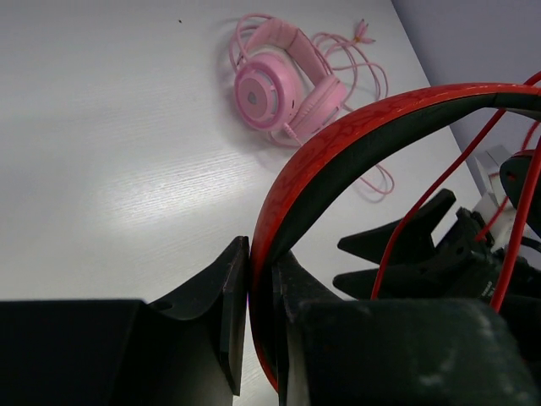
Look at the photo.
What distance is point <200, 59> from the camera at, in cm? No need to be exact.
49 centimetres or so.
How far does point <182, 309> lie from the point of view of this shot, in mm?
The depth is 70 millimetres.
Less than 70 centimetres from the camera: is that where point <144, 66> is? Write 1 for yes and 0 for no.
1
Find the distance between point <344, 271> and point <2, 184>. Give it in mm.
Approximately 446 millimetres.
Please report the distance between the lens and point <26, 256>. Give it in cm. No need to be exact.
The depth is 34 centimetres.
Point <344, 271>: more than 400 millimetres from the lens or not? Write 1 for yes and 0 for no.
1
